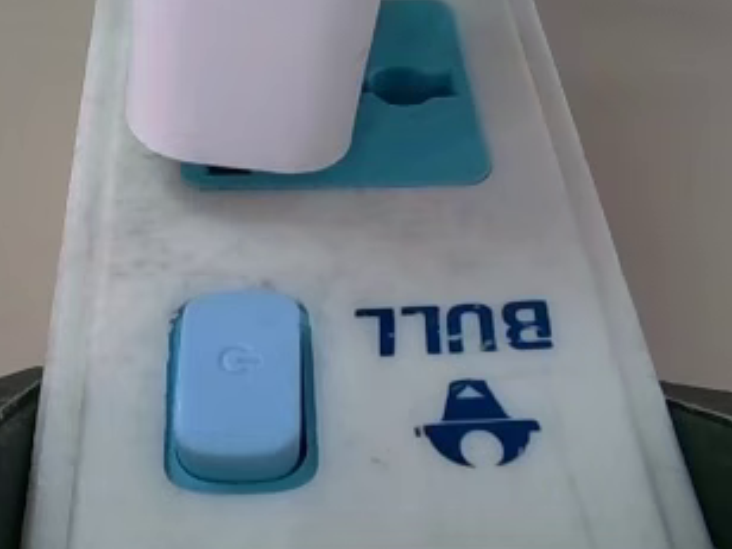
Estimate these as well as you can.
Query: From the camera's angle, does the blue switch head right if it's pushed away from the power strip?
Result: no
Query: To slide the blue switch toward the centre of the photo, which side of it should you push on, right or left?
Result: left
